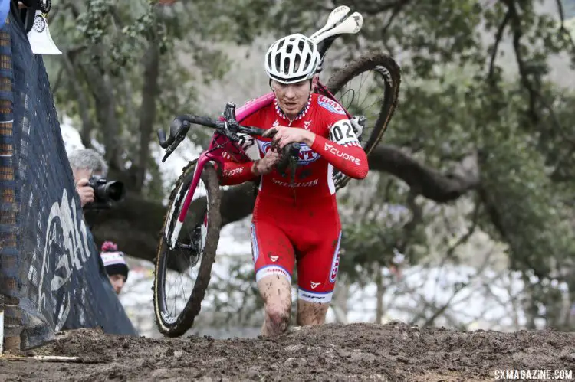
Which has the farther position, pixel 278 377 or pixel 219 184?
pixel 219 184

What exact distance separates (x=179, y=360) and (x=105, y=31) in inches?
426

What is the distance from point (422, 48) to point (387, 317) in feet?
78.1

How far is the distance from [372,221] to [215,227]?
899 inches

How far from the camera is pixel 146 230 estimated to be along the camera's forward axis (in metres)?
26.5

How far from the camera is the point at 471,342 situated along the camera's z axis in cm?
1016

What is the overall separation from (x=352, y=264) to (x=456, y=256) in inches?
356

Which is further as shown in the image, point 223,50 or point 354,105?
point 223,50

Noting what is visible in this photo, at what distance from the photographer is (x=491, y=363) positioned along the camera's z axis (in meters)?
8.95

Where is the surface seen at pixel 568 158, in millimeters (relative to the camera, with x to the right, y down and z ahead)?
(4670, -548, 29750)

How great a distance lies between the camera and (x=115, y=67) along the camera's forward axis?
73.5ft

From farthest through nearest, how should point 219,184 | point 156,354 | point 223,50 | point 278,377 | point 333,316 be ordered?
point 333,316, point 223,50, point 219,184, point 156,354, point 278,377

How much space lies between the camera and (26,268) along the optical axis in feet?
31.8

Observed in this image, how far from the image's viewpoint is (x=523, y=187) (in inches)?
1257

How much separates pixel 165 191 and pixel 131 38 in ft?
40.3

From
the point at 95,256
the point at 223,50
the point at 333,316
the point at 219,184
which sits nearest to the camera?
the point at 219,184

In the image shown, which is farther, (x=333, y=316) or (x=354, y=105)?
(x=333, y=316)

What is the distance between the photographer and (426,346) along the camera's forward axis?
1004 cm

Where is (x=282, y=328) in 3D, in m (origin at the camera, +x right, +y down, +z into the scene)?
(-0.03, 0.88, 11.45)

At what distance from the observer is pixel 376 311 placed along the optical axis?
45.2 metres

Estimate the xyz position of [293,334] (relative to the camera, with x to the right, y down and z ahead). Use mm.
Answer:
(35, 871, 10812)

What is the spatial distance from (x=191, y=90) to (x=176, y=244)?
2066 cm

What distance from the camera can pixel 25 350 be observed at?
31.0 ft
